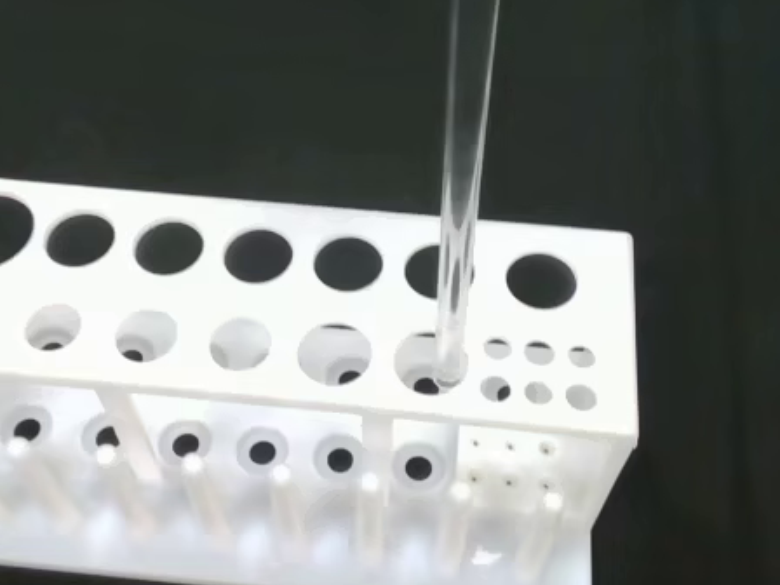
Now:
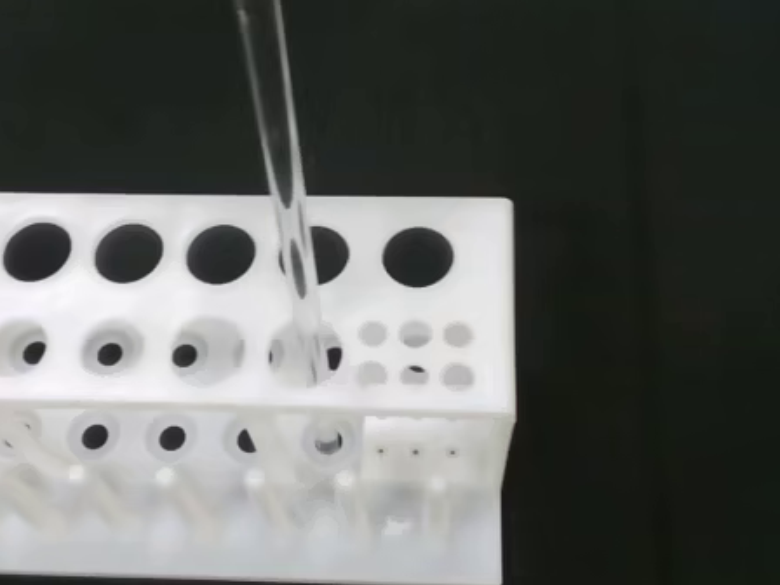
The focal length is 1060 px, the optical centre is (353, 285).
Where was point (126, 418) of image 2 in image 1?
[219, 429]
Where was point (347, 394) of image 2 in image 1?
[471, 405]
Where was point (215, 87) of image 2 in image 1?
[316, 123]
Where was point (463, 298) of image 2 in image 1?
[587, 322]
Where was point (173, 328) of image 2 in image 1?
[301, 329]
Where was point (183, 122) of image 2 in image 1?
[284, 153]
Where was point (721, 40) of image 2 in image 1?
out of view
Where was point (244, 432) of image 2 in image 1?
[339, 450]
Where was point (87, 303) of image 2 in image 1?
[217, 299]
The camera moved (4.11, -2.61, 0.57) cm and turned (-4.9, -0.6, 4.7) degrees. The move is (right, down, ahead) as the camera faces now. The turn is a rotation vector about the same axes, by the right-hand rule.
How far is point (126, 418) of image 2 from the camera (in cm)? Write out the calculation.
In image 1: (219, 429)
Lens distortion: small
Without the rotation = (219, 429) rotated by (4.9, 0.6, -4.7) degrees = (240, 347)
Disparity in x = 240 - 126 = 114 px
Pixels from centre = 240 - 353 = -113 px
Depth = (focal length · move right - pixels from centre · move ahead) / disparity = (1060 · 4.11 - (-113) · 0.57) / 114 = (4356.6 - (-64.41)) / 114 = 4421.01 / 114 = 38.8 cm
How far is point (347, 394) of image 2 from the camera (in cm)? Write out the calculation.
In image 1: (471, 405)
Lens distortion: small
Without the rotation = (471, 405) rotated by (4.9, 0.6, -4.7) degrees = (487, 304)
Disparity in x = 487 - 347 = 140 px
Pixels from centre = 487 - 353 = 134 px
Depth = (focal length · move right - pixels from centre · move ahead) / disparity = (1060 · 4.11 - 134 · 0.57) / 140 = (4356.6 - 76.38) / 140 = 4280.22 / 140 = 30.6 cm
